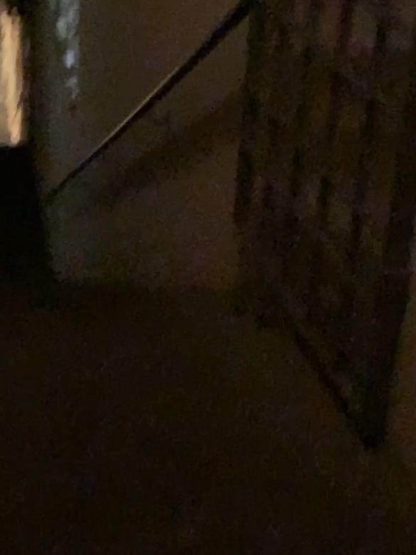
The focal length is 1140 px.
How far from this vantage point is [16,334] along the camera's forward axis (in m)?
2.49

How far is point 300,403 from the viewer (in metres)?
2.36

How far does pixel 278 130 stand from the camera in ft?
8.32

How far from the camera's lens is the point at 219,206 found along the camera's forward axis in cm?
400

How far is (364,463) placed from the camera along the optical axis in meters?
2.20

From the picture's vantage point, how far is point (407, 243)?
1971 millimetres

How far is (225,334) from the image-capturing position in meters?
2.57

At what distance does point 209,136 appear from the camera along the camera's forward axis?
3.94 metres

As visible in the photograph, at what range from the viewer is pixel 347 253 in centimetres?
226
